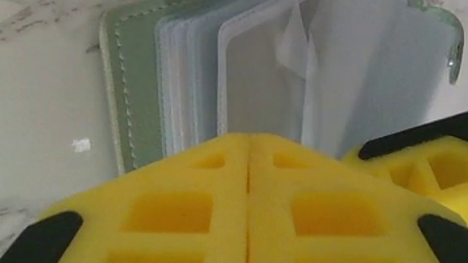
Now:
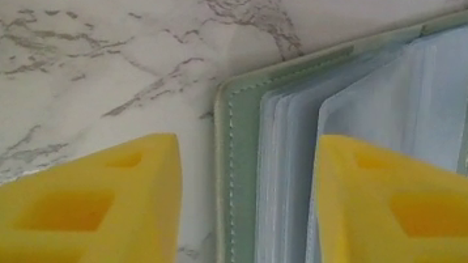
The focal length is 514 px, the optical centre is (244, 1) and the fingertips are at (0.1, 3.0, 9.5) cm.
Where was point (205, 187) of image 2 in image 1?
[102, 129]
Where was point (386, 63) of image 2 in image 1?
out of view
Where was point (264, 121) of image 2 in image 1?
[161, 50]
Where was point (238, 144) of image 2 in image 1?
[132, 78]
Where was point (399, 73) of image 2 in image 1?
out of view
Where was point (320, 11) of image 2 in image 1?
out of view
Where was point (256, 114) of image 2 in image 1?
[151, 43]
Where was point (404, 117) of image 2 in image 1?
[330, 40]
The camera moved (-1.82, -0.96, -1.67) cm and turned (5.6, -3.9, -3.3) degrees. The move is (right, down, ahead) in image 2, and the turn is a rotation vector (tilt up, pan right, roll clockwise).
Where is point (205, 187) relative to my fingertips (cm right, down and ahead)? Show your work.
Match in image 1: (102, 129)
Lens distortion: small
Corrected for the turn = (102, 129) rotated by (-5.6, 3.9, 3.3) degrees = (127, 174)
Shift in x = 127 - 205 = -78 px
Pixels from centre = 127 - 244 = -117 px
Depth = (focal length * move right - pixels from centre * move ahead) / shift = (514 * (-1.82) - (-117) * (-1.67)) / (-78) = (-935.48 - 195.39) / (-78) = -1130.87 / (-78) = 14.5 cm
Right of the camera = (x - centre x) * depth / focal length = (205 - 244) * 14.5 / 514 = -1.1 cm
Down from the camera = (y - centre y) * depth / focal length = (187 - 1) * 14.5 / 514 = 5.2 cm
Offset = (right, down, depth) - fingertips = (-1.1, 5.2, 14.5) - (0.1, 3.0, 9.5) = (-1.2, 2.2, 5.0) cm
Is that point where the fingertips would close? no
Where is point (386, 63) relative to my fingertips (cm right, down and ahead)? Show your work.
Match in image 1: out of view, so can't triangulate
Depth ≈ 17.0 cm
Right of the camera = (x - centre x) * depth / focal length = (386 - 244) * 17.0 / 514 = 4.7 cm
Down from the camera = (y - centre y) * depth / focal length = (63 - 1) * 17.0 / 514 = 2.1 cm
Offset = (right, down, depth) - fingertips = (4.7, 2.1, 17.0) - (0.1, 3.0, 9.5) = (4.6, -0.9, 7.5) cm
Is that point where the fingertips would close? no
